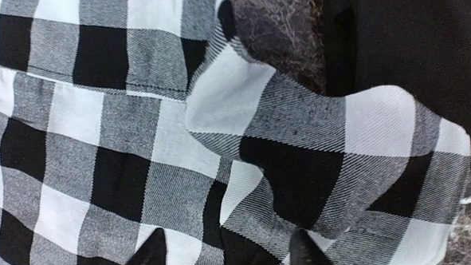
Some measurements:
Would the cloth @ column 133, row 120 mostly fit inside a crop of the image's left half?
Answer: Yes
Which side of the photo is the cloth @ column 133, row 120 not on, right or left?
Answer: Right
